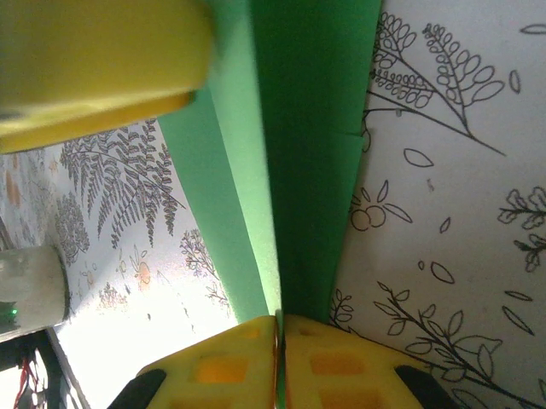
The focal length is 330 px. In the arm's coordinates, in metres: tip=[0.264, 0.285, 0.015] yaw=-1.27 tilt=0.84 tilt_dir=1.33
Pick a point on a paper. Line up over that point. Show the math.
Paper: at (442, 270)
Where the gripper would land: (289, 326)
Error right in the picture ≈ 0.042 m
Error up in the picture ≈ 0.023 m
Picture right, in the arm's axes = (cos(yaw), sin(yaw)) = (cos(-1.27), sin(-1.27)) = (0.296, -0.955)
Picture up, in the arm's axes = (-sin(yaw), cos(yaw)) = (0.955, 0.296)
Move = error right * picture right + error up * picture up = 0.042 * (0.296, -0.955) + 0.023 * (0.955, 0.296) = (0.034, -0.033) m
Goal = tip + move = (0.264, 0.285) + (0.034, -0.033) = (0.298, 0.252) m
Distance to move = sqrt(0.034^2 + (-0.033)^2) = 0.047 m
Lined up to begin with (within 0.02 m)? 0.047 >= 0.02, so no
